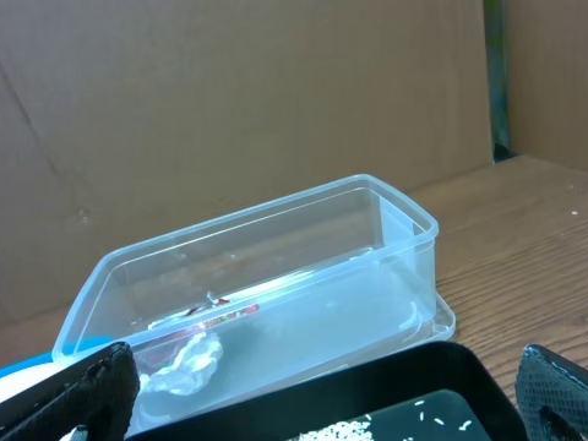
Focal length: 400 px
> is the spot at x=232, y=44 behind the spot at x=126, y=251 depth-wise
Return JSON.
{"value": true}
> When you look at this picture and think about how far things are from the camera, which would you say is nearer, the spot at x=191, y=121 or the spot at x=534, y=328? Return JSON.
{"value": "spot at x=534, y=328"}
> Distance from the spot at x=501, y=156 to the spot at x=232, y=44? Answer in cm. A rough figure will do. Return JSON.
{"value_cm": 51}
> how far away is the spot at x=501, y=156 from the camera in this shot
Answer in cm. A rough figure will do. Return JSON.
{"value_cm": 70}
